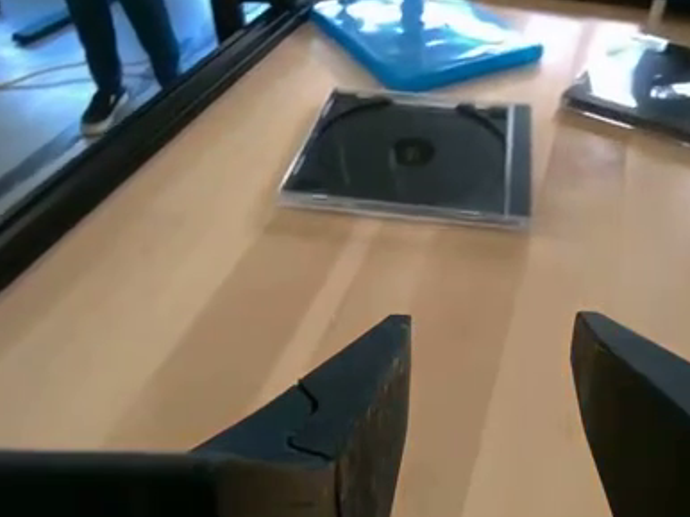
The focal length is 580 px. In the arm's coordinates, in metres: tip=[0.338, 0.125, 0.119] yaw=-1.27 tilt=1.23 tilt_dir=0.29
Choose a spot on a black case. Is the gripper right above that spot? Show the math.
Black case: pixel (410, 156)
Where the gripper would land: below the image
Error right in the image: about -0.015 m
Error up in the image: about 0.249 m
Image right, in the arm's axes = (cos(yaw), sin(yaw)) = (cos(-1.27), sin(-1.27)) = (0.296, -0.955)
Image up, in the arm's axes = (-sin(yaw), cos(yaw)) = (0.955, 0.296)
Move = error right * image right + error up * image up = -0.015 * (0.296, -0.955) + 0.249 * (0.955, 0.296) = (0.233, 0.088) m
New position = tip + move = (0.338, 0.125) + (0.233, 0.088) = (0.571, 0.213) m
Length of the move = sqrt(0.233^2 + 0.088^2) = 0.249 m
Lined up (within 0.02 m)? 0.249 >= 0.02, so no
